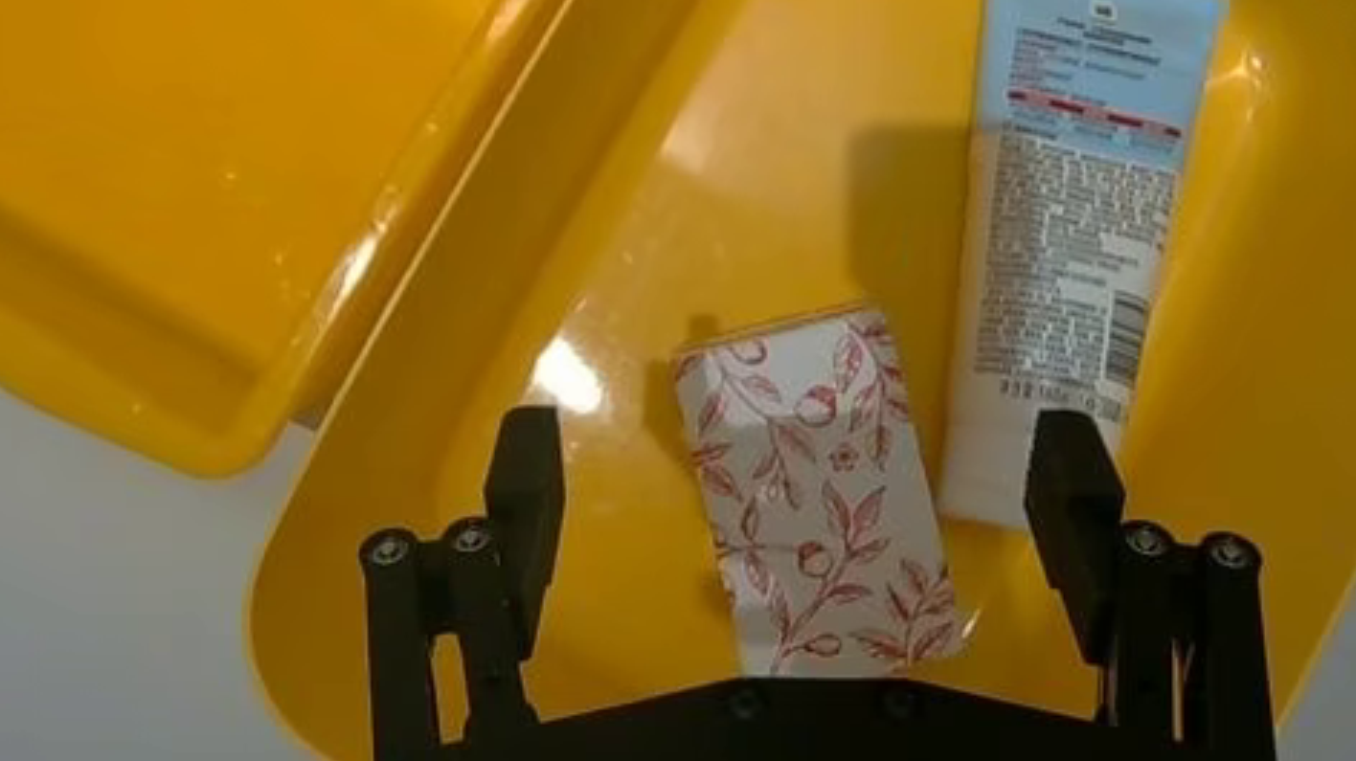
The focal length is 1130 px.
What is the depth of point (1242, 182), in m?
0.35
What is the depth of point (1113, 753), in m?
0.12
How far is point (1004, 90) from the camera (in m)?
0.35
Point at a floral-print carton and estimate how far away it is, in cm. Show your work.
Pixel: (814, 498)
Opposite edges: (710, 529), (925, 476)
Apparent size = sqrt((925 - 710)^2 + (529 - 476)^2) = 221 px
Actual size: about 6.3 cm
Distance = focal length * actual size / apparent size = 1130 * 6.3 / 221 = 32.2 cm
